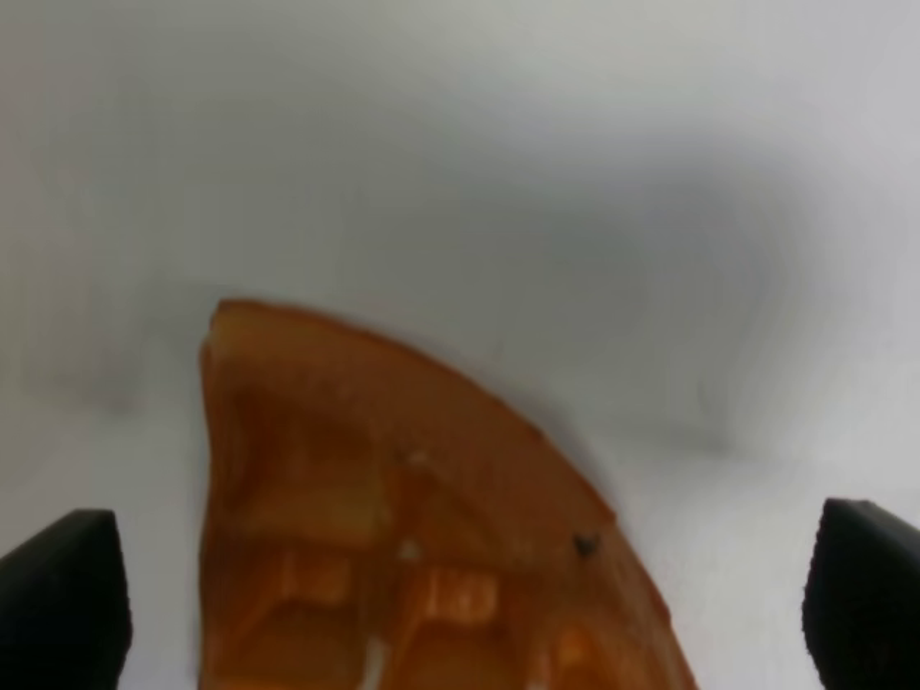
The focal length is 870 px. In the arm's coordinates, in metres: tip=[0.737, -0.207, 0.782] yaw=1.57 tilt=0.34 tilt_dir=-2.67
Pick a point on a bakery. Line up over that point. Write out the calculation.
Bakery: pixel (419, 534)
Where the gripper would land: (481, 563)
Gap right in the image ~ -0.008 m
Gap up in the image ~ 0.005 m
Image right, in the arm's axes = (cos(yaw), sin(yaw)) = (cos(1.57), sin(1.57)) = (0.001, 1.000)
Image up, in the arm's axes = (-sin(yaw), cos(yaw)) = (-1.000, 0.001)
Move = gap right * image right + gap up * image up = -0.008 * (0.001, 1.000) + 0.005 * (-1.000, 0.001) = (-0.005, -0.008) m
Goal = tip + move = (0.737, -0.207) + (-0.005, -0.008) = (0.732, -0.215) m
Length of the move = sqrt((-0.005)**2 + (-0.008)**2) = 0.009 m
Lined up before moving (within 0.02 m)? 0.009 < 0.02, so yes
